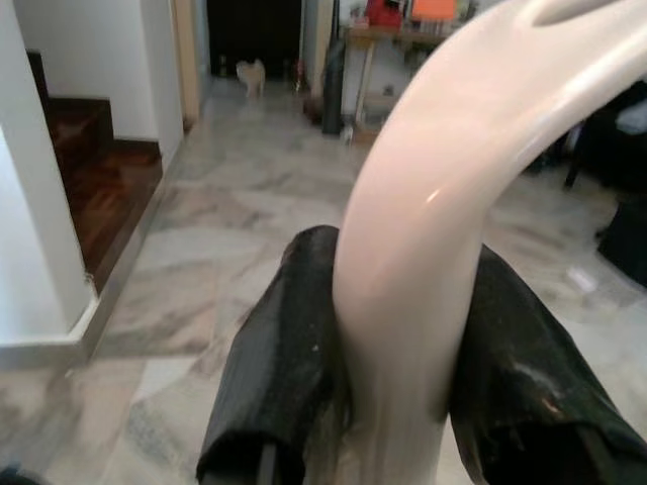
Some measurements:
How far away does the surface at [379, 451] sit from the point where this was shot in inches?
2.9 inches
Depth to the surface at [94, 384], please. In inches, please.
39.0 inches
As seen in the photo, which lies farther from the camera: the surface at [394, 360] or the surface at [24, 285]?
The surface at [24, 285]
